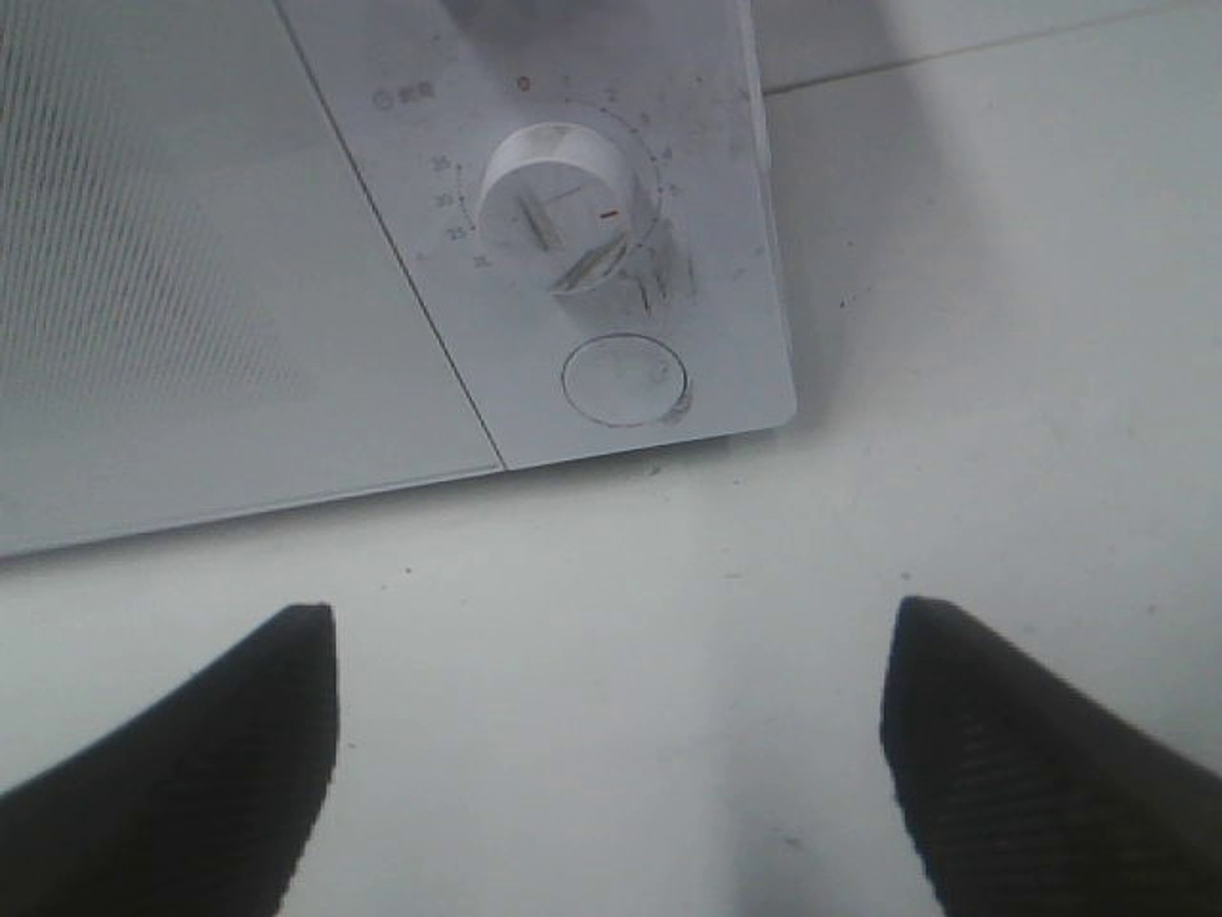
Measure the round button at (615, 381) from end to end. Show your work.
Real size ≈ 3.5 cm
Endpoints: (564, 381), (688, 381)
Size in the image = 688 - 564 = 124 px
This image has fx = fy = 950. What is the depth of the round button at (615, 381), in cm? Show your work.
Depth = focal length * real size / size in the image = 950 * 3.5 / 124 = 26.8 cm
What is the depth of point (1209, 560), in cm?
23.5
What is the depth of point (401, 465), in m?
0.30
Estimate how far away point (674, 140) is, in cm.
21.9
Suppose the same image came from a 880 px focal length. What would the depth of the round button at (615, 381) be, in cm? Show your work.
Depth = focal length * real size / size in the image = 880 * 3.5 / 124 = 24.8 cm
